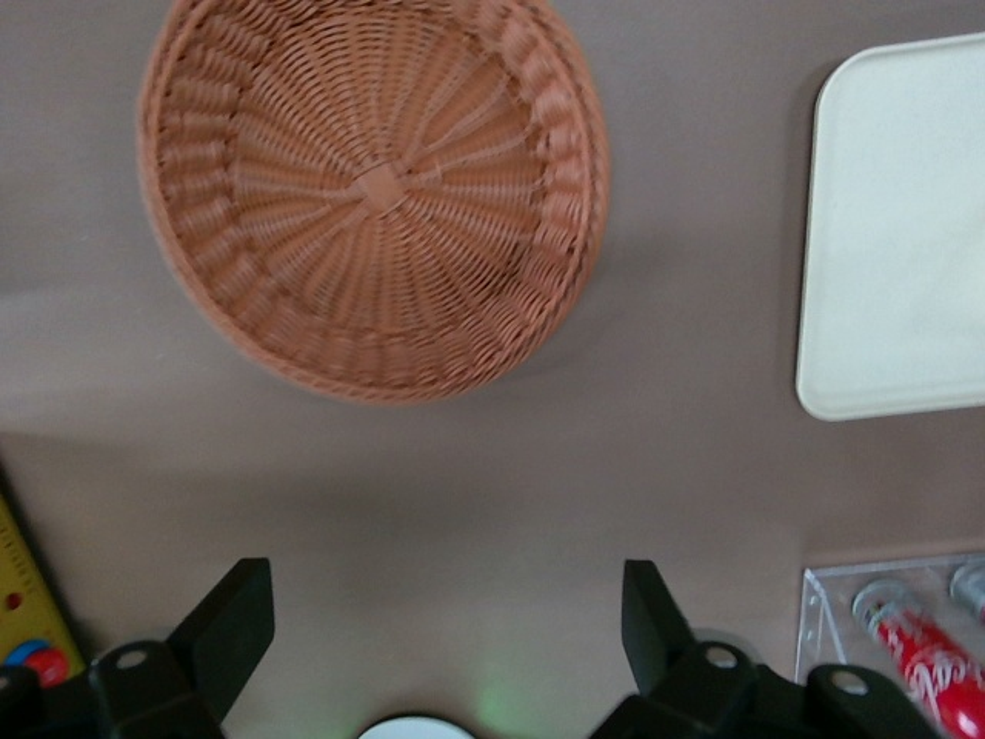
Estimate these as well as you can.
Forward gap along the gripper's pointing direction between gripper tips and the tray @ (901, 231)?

11.4 inches.

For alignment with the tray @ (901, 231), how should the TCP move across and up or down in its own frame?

Right by 12.2 inches, then up by 4.4 inches.

